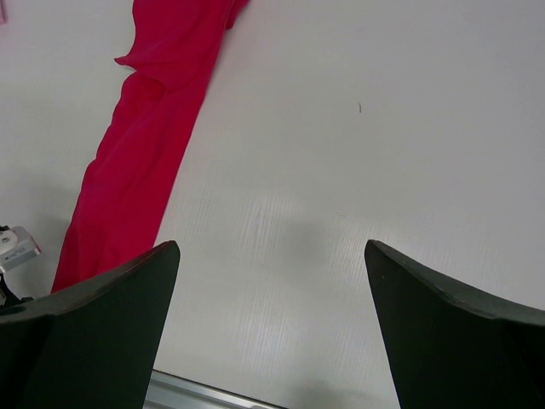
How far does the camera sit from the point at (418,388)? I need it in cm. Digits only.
9.8

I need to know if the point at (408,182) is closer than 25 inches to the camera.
Yes

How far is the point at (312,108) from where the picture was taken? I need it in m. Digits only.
0.458

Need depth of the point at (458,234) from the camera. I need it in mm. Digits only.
433

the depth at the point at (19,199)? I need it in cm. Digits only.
49.2

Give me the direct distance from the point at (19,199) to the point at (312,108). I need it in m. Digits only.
0.453

